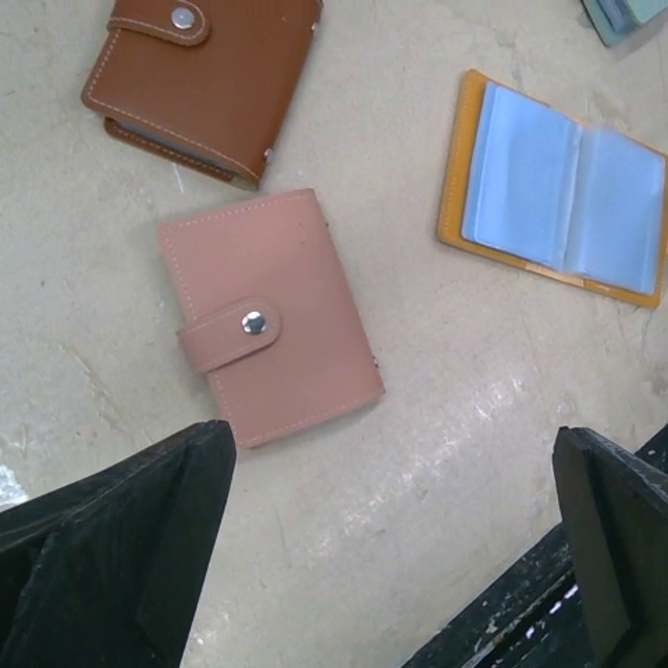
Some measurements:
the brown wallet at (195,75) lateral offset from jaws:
left 9.4 centimetres
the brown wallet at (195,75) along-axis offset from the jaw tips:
18.3 centimetres
